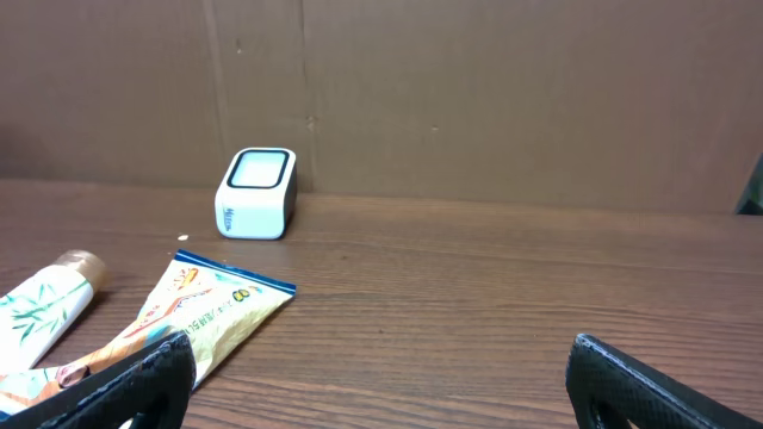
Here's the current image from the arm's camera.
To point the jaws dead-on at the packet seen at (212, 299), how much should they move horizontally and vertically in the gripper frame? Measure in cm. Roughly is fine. The gripper should go 14 cm to the left and 13 cm down.
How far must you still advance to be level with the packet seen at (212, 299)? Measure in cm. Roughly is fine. 19 cm in the pointing direction.
